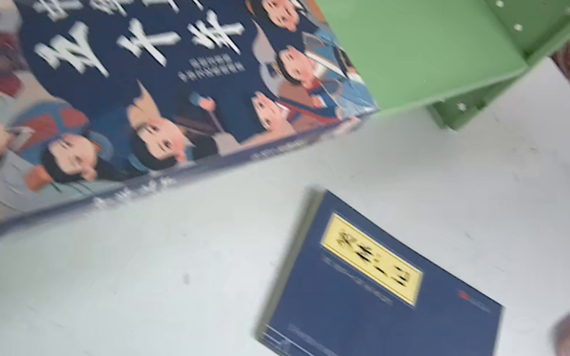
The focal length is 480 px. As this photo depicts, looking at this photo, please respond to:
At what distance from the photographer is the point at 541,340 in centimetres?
48.9

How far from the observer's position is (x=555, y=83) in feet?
2.406

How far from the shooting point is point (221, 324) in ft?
1.209

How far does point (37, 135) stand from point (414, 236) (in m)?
0.362

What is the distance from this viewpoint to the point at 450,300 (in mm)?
438

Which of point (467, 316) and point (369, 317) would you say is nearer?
point (369, 317)

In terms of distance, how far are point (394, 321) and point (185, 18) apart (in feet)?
0.918

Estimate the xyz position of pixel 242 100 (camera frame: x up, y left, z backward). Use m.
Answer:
(0.041, 0.024, -0.266)

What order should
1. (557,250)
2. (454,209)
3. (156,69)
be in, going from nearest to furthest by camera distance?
1. (156,69)
2. (454,209)
3. (557,250)

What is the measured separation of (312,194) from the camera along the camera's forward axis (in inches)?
17.80

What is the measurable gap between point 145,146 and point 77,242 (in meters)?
0.155

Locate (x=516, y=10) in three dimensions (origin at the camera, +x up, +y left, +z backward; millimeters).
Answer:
(157, -230, -470)

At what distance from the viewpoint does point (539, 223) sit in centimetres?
56.7

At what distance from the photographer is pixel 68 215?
0.210 m

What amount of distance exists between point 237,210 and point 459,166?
0.279 metres

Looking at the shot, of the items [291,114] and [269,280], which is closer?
[291,114]

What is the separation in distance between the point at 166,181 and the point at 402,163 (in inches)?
13.23

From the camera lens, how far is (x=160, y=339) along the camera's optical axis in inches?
13.65

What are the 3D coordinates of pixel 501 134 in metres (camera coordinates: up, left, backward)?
(0.054, -0.271, -0.616)

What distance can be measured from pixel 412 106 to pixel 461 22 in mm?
137

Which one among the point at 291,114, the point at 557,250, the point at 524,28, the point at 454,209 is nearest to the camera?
the point at 291,114

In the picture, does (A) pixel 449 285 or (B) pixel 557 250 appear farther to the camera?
(B) pixel 557 250

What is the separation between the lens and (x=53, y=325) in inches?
12.69
